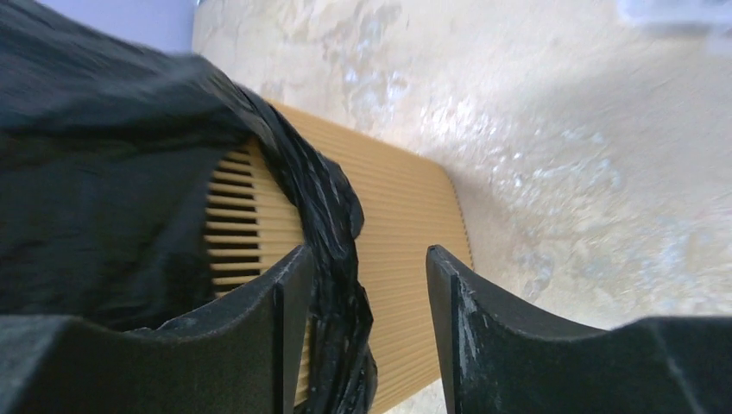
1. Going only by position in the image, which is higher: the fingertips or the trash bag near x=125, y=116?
In the image, the trash bag near x=125, y=116 appears higher than the fingertips.
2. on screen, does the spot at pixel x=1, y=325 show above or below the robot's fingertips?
The spot at pixel x=1, y=325 appears below the robot's fingertips in the 2D image.
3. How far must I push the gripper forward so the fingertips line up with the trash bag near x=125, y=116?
Close to 1.0 in.
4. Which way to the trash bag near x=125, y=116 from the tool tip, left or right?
For the trash bag near x=125, y=116, it's left.
